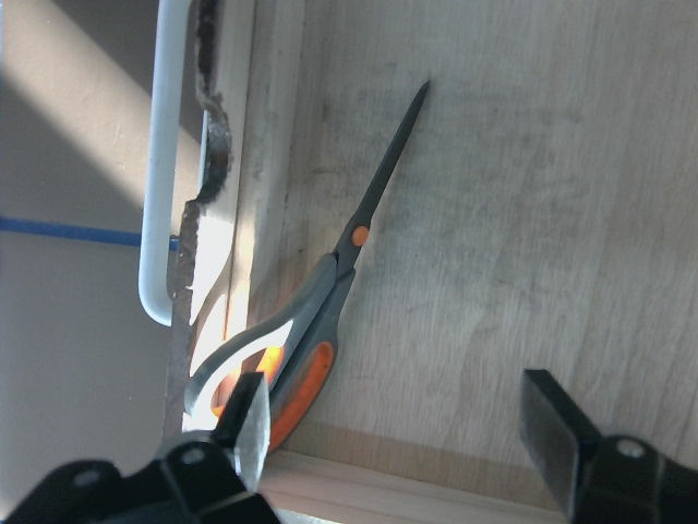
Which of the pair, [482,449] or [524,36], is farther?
[482,449]

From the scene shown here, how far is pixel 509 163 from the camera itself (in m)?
0.24

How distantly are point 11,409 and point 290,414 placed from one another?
0.871 feet

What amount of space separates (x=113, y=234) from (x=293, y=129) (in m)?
0.18

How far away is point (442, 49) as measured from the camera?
9.40 inches

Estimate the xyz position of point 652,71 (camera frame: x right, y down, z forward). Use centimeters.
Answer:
(13.1, -8.4, 22.5)

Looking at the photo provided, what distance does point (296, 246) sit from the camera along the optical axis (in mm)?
262

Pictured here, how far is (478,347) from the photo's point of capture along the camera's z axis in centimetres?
25.1

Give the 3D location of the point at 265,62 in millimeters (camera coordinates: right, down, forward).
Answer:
(-39, -84, 217)

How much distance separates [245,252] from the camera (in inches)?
8.95

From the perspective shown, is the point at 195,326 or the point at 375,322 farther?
the point at 375,322

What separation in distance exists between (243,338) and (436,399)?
0.350 ft

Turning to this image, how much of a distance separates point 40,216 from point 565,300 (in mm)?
349

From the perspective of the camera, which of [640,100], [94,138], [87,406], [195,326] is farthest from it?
[87,406]

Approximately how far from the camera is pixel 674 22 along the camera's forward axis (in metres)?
0.22

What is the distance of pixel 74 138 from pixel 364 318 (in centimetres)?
25.0

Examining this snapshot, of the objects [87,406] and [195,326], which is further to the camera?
[87,406]

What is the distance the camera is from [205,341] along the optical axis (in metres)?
0.21

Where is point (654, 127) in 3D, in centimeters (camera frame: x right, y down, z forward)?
(13.3, -6.0, 22.7)

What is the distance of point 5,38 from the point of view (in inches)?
13.61

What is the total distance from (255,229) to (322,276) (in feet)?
0.12

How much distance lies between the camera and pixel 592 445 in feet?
0.35

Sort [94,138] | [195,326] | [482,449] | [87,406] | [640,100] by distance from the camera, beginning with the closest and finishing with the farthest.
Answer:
[195,326], [640,100], [482,449], [94,138], [87,406]
